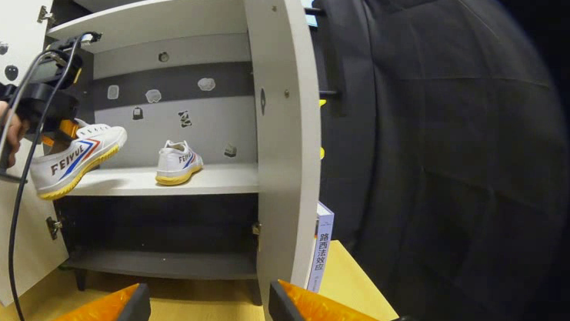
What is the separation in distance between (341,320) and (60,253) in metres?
0.602

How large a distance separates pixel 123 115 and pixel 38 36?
38.8cm

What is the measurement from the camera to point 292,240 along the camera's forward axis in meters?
0.194

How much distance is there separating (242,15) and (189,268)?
684 millimetres

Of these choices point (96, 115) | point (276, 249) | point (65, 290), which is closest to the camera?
point (276, 249)

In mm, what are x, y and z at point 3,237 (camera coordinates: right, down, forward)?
(-465, 148, 182)

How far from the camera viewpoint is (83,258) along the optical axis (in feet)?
1.262

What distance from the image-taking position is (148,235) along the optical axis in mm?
557

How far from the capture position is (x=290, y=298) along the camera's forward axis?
0.374 ft

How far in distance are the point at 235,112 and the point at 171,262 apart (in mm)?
480

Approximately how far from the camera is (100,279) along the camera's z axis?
0.462 m

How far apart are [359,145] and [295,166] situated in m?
0.859

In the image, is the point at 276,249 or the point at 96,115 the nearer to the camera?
the point at 276,249

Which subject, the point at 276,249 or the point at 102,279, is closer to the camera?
the point at 276,249

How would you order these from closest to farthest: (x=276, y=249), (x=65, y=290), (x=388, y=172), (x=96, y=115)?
(x=276, y=249) < (x=65, y=290) < (x=96, y=115) < (x=388, y=172)

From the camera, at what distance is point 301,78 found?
0.539 ft

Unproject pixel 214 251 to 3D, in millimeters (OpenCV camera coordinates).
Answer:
(-154, 240, 516)

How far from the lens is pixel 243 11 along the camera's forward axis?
48.8cm

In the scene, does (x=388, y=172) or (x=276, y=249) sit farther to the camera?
(x=388, y=172)

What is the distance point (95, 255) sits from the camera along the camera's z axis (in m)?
0.411

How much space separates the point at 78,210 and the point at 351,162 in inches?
38.51

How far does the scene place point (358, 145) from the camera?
0.988 meters

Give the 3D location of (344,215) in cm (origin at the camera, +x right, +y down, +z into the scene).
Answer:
(27.1, 26.2, 103.4)
